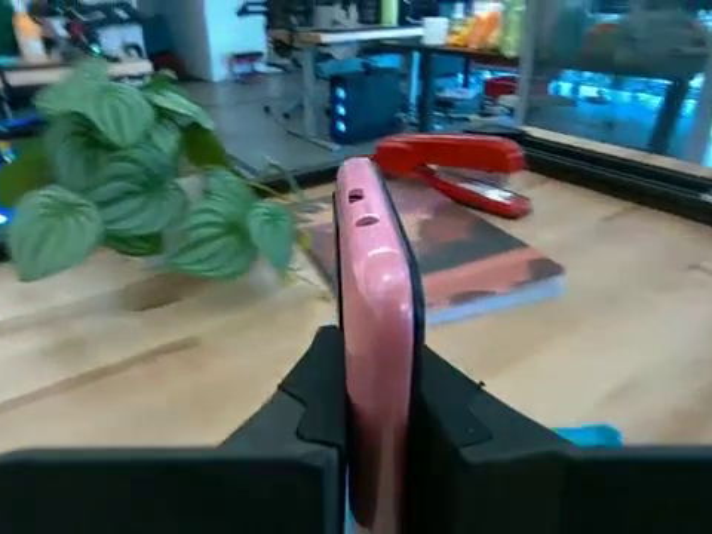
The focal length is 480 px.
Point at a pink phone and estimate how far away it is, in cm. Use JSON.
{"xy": [377, 275], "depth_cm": 7.6}
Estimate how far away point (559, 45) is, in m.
1.295
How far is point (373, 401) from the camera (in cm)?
7.5
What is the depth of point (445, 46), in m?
2.448
